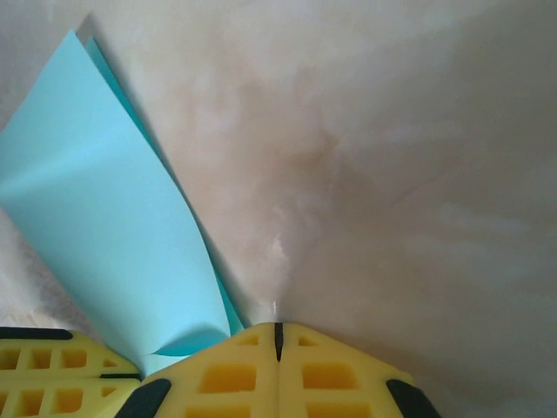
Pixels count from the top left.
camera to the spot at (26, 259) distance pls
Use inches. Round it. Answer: 7 in
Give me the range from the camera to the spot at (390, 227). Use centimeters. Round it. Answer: 7 cm
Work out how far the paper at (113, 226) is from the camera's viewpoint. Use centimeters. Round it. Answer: 13 cm
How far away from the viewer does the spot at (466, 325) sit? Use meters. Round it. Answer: 0.07 m
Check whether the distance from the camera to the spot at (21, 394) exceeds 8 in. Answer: no
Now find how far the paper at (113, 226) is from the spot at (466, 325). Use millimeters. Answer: 116 mm
